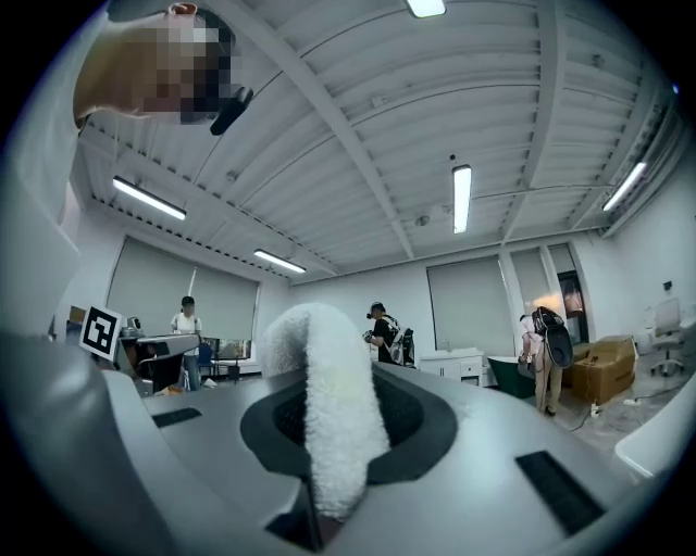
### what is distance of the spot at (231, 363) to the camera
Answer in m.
Roughly 3.359 m.

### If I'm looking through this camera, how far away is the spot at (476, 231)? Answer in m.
2.721 m.

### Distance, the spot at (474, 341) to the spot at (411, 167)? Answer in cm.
It comes to 324.7 cm.

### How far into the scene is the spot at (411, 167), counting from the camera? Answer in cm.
The spot at (411, 167) sits about 162.3 cm away.

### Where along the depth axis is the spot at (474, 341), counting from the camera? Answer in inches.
Approximately 106.8 in.

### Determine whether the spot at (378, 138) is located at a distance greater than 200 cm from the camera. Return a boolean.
false

